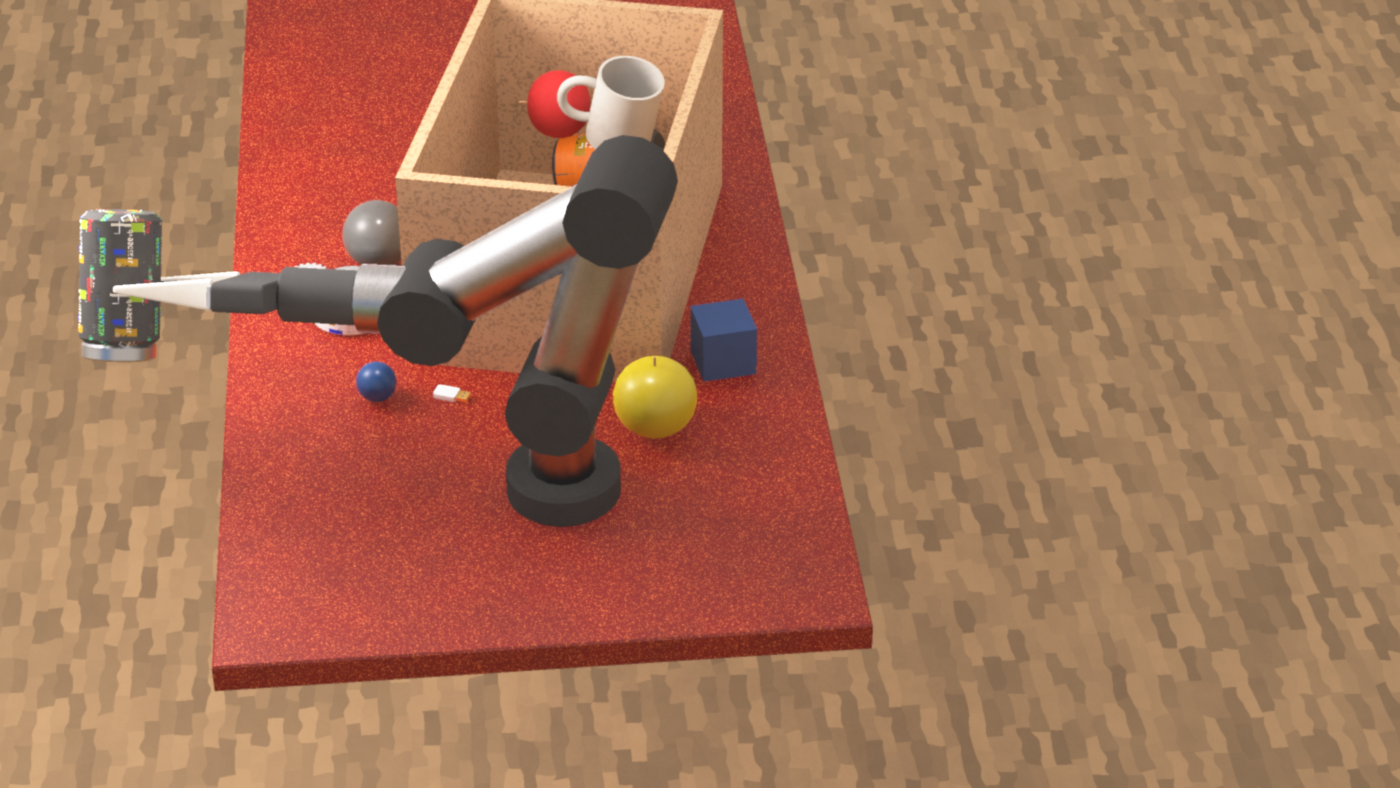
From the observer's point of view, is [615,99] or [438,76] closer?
[615,99]

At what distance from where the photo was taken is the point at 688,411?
9.283 ft

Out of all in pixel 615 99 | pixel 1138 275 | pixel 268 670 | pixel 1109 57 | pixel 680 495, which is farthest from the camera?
pixel 1109 57

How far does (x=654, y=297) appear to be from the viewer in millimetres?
2862

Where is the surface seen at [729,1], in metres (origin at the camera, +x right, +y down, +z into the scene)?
(0.036, -0.478, 3.563)

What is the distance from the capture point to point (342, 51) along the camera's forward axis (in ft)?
11.365

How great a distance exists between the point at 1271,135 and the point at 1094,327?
2.151ft

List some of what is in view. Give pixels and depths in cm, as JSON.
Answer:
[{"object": "ball", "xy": [376, 381], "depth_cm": 287.8}]

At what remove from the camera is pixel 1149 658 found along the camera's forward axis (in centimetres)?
380.3

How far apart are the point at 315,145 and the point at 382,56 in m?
0.208

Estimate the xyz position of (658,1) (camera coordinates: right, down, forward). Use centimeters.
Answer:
(-5.1, -47.8, 356.2)

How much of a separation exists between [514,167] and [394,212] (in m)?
0.224

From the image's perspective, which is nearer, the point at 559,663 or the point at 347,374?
the point at 559,663

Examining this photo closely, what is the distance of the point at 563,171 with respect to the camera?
121.16 inches

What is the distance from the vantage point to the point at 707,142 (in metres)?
3.079

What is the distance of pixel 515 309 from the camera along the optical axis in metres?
2.899

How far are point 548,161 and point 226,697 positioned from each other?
0.933 metres

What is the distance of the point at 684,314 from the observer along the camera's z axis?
3028mm
